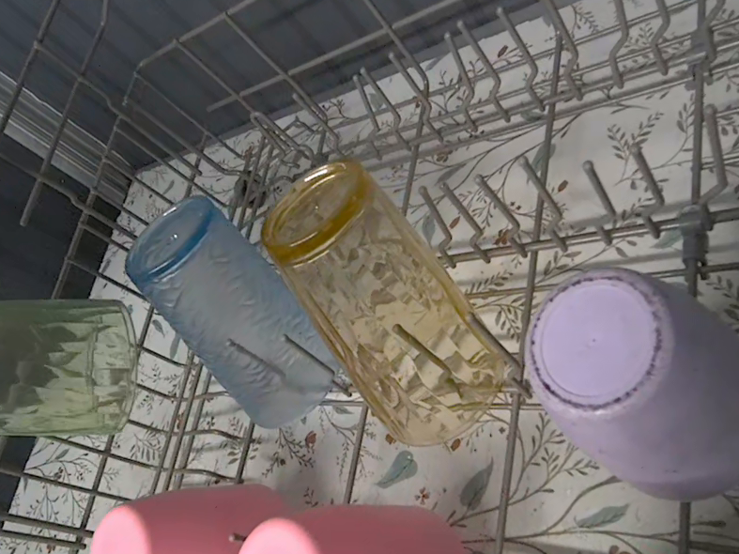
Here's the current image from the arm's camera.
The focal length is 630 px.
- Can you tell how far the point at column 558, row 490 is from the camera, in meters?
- About 0.349 meters.
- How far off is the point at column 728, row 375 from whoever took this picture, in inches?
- About 8.7 inches.
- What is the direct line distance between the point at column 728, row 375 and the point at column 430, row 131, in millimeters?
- Roughly 363 millimeters in a straight line.
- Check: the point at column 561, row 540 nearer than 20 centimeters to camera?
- No.
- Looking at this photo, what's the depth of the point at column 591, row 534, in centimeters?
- It's about 32.9 centimeters away.
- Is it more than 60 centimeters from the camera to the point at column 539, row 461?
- No.
